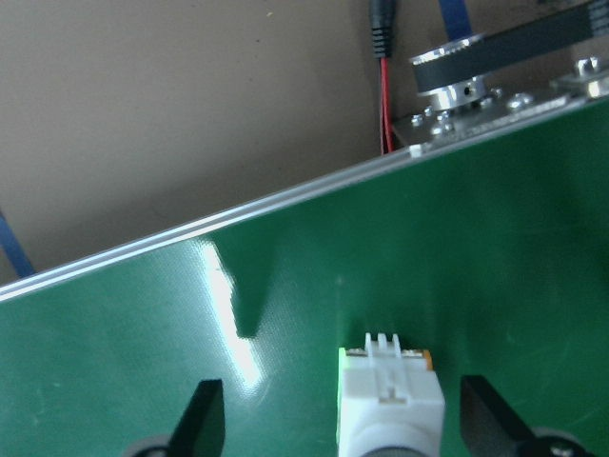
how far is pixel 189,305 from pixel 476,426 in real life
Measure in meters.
0.104 m
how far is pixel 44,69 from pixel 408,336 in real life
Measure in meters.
0.199 m
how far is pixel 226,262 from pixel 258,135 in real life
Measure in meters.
0.075 m
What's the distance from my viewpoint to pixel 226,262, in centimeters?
15.6 cm
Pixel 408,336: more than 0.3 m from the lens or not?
no
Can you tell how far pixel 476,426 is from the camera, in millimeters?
135 mm
